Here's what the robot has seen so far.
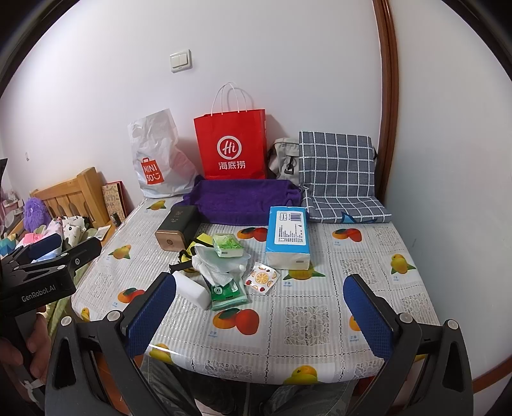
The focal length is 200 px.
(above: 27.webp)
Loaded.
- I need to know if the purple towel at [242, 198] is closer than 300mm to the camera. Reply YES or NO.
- NO
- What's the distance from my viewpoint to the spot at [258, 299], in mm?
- 356mm
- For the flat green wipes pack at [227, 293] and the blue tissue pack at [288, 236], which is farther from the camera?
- The blue tissue pack
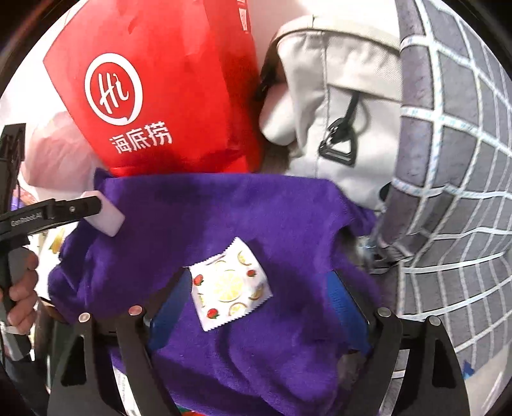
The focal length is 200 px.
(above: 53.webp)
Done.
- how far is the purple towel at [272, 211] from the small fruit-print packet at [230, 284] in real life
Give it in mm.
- 76mm
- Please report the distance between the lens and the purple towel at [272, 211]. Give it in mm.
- 184mm
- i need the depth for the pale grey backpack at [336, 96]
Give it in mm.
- 125mm
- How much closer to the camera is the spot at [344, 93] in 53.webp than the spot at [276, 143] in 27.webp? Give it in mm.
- 525mm
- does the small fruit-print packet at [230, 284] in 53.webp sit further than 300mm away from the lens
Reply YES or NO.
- NO
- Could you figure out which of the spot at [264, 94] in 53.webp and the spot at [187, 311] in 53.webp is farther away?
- The spot at [264, 94] in 53.webp
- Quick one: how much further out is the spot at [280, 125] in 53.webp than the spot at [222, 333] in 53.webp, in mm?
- 31mm
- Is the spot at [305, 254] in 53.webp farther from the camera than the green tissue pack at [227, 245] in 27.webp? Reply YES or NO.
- NO
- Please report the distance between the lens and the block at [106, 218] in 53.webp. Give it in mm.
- 168mm
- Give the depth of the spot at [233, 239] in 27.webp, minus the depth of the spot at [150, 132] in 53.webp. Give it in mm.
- 262mm
